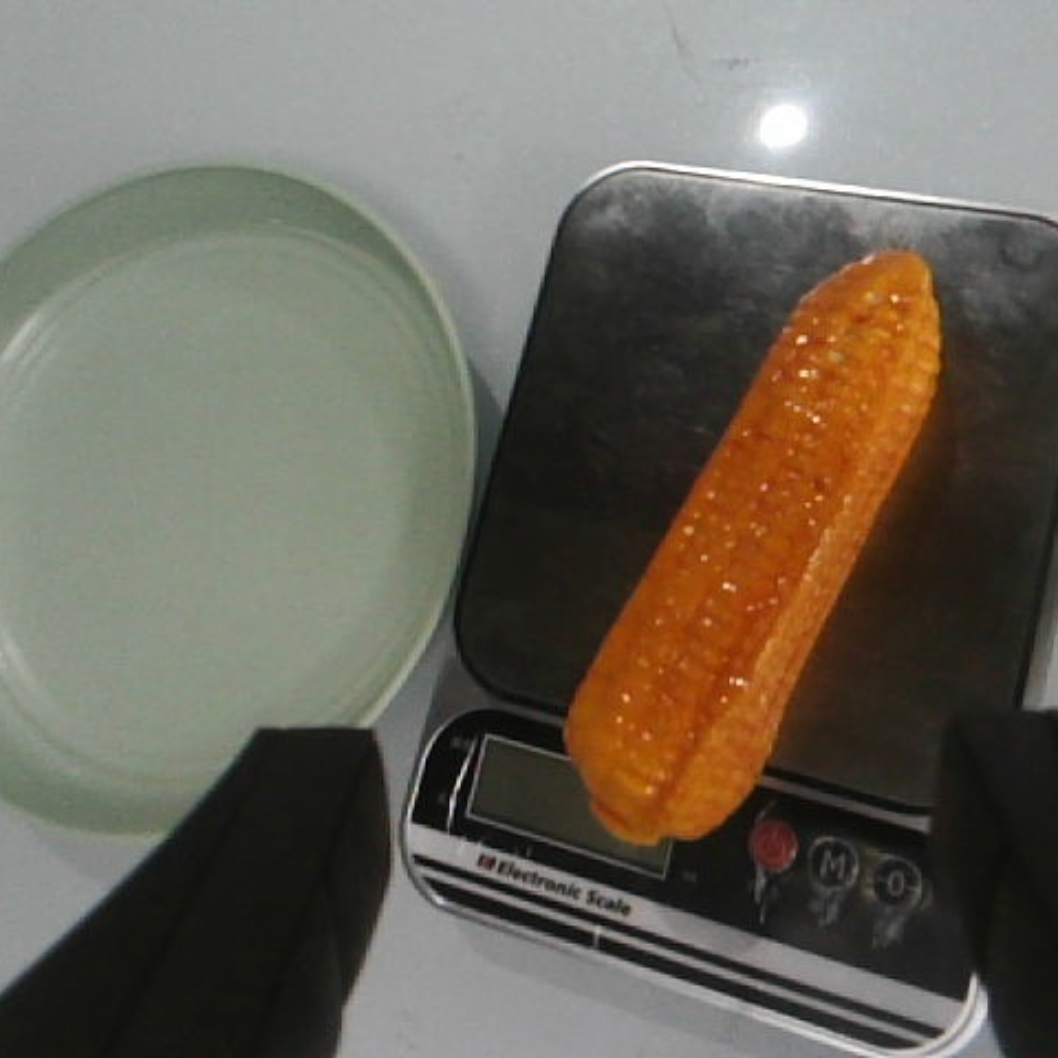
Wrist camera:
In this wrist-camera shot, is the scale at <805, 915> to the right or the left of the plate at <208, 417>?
right

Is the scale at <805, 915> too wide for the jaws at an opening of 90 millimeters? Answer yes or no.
yes

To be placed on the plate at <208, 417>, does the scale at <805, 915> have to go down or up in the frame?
up

